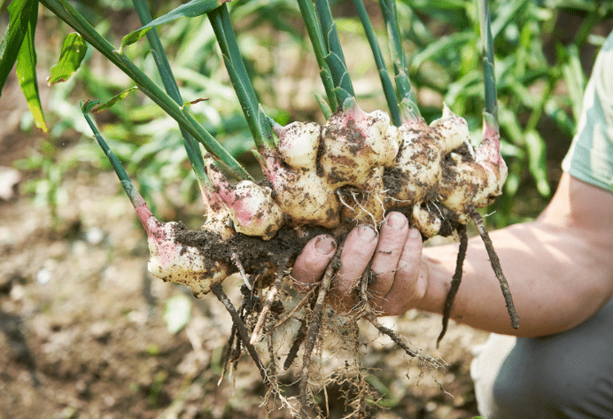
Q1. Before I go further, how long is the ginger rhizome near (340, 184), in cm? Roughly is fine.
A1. In the real world, the longest dimension of the ginger rhizome near (340, 184) is about 23 cm.

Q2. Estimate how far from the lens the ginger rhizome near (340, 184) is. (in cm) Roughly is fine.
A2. Relative to the camera, the ginger rhizome near (340, 184) sits at a depth of 38 cm.

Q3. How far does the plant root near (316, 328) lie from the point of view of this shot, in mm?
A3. The distance between the lens and the plant root near (316, 328) is 376 mm.

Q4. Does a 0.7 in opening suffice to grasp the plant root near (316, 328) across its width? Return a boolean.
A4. true

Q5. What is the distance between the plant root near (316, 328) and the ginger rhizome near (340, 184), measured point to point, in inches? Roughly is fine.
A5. Measured in 3D, the distance from the plant root near (316, 328) to the ginger rhizome near (340, 184) is 4 in.

